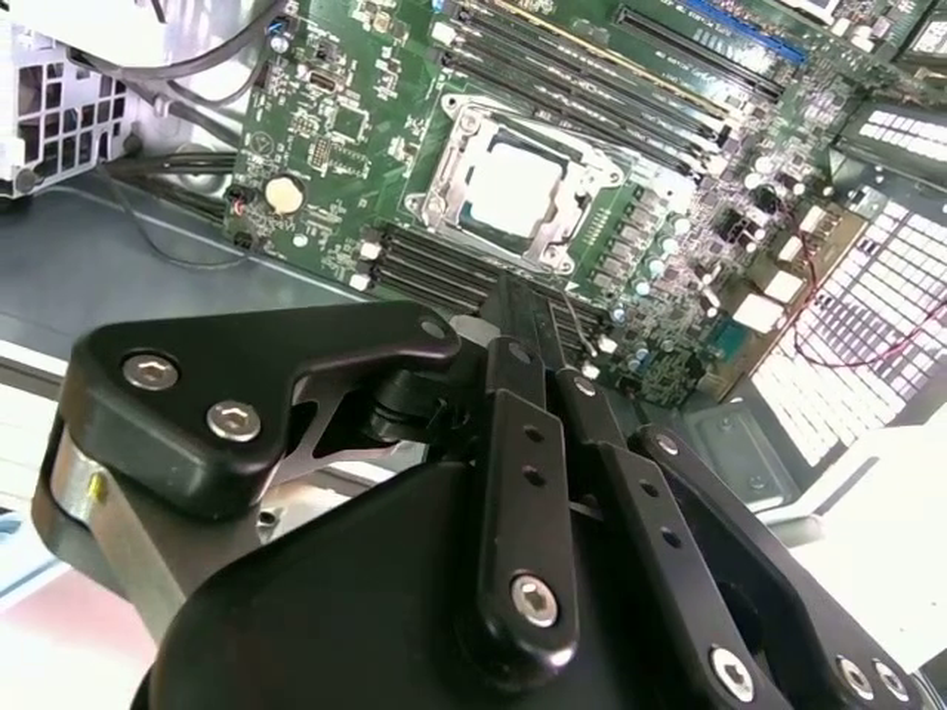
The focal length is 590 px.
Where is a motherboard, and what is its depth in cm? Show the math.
Pixel: (619, 154)
Opposite edges: (231, 203), (832, 203)
Size in pixels = 832 - 231 = 601 px
Actual size ≈ 32.7 cm
Depth = focal length × actual size / size in pixels = 590 × 32.7 / 601 = 32.1 cm
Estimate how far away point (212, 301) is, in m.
0.29
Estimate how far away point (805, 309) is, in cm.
31.0
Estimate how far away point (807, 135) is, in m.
0.30
